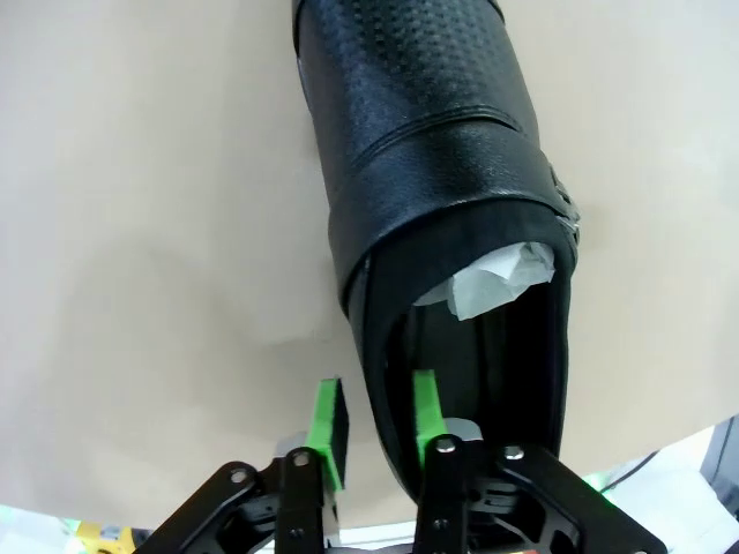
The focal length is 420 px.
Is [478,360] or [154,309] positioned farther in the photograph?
[154,309]

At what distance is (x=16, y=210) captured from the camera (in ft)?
0.54

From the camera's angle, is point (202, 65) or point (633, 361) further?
point (633, 361)

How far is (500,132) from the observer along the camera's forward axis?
9.9 centimetres

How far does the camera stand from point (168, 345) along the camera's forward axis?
0.629ft

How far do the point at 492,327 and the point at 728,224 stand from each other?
0.655 ft

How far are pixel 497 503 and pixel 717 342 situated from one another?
0.25m

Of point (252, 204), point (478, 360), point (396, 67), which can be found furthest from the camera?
point (252, 204)

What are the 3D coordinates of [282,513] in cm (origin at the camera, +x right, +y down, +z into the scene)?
(-2.0, 5.1, 8.2)

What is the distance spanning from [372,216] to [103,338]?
0.565ft

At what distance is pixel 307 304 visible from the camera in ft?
0.63

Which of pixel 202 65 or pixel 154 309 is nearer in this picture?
pixel 202 65

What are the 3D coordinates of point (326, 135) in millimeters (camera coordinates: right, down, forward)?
(-14, -46, 124)

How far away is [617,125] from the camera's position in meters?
0.18

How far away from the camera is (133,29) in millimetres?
147

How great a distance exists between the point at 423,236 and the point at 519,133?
4.3 cm

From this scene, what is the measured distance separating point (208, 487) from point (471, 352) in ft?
0.34

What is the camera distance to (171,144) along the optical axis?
166mm

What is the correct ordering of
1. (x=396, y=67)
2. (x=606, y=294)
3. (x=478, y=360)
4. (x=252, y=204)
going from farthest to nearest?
1. (x=606, y=294)
2. (x=252, y=204)
3. (x=478, y=360)
4. (x=396, y=67)

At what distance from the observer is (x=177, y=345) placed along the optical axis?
0.630ft

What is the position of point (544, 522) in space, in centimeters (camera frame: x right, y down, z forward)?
(4.2, 5.8, 8.4)

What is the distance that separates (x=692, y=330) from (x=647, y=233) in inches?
3.35

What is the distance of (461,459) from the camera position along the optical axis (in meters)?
0.10
